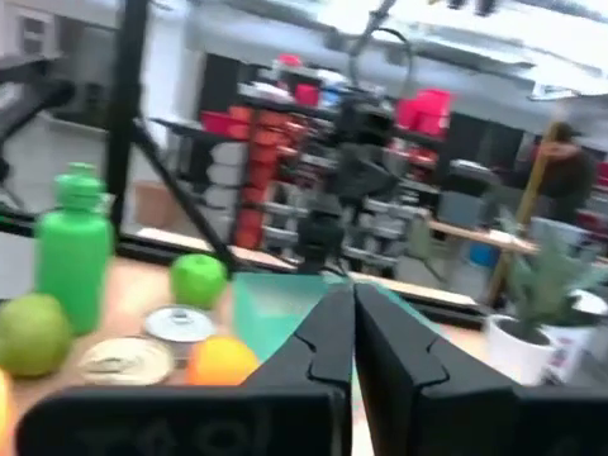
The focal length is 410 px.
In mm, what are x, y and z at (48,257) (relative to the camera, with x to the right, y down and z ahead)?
(-276, 32, 445)

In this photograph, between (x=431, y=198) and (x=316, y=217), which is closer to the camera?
(x=316, y=217)

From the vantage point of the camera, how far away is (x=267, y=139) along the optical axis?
103.65 inches

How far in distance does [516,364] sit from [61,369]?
1.866 ft

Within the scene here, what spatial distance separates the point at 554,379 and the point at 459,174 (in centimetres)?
180.2

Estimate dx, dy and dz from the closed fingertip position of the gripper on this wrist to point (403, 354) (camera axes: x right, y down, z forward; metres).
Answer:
(0.004, 0.002, -0.042)

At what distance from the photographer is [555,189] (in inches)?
100.30

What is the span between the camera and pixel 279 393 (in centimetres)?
3.5

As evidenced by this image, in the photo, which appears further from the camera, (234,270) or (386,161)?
(234,270)

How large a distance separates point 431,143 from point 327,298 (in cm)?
230.5

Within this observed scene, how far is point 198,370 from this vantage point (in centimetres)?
38.8

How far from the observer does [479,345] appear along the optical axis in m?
0.70

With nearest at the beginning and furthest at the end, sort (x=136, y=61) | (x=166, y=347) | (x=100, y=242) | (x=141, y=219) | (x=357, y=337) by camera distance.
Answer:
1. (x=357, y=337)
2. (x=166, y=347)
3. (x=100, y=242)
4. (x=136, y=61)
5. (x=141, y=219)

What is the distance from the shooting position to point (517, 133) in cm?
477.7

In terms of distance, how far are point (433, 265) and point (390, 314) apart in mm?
3693

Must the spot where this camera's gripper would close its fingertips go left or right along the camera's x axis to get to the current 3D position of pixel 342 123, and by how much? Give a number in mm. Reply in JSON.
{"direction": "right", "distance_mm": 43}

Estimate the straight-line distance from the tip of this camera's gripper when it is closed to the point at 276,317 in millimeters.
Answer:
541

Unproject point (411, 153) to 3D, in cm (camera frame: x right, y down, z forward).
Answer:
(59.5, -41.2, 227.9)

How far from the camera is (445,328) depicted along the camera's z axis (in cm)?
72.9

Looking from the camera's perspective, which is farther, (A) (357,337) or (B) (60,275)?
(B) (60,275)

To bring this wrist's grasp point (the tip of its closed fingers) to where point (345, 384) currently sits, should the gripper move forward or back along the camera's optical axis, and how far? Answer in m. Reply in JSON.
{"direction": "back", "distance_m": 0.050}

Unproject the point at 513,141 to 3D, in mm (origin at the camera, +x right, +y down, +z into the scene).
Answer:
(2472, -1023, 4795)

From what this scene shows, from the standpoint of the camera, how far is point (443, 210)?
90.08 inches

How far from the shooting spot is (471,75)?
4803 mm

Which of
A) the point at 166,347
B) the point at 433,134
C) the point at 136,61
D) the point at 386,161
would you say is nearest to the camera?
the point at 166,347

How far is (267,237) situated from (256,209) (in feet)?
1.00

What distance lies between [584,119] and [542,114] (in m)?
0.47
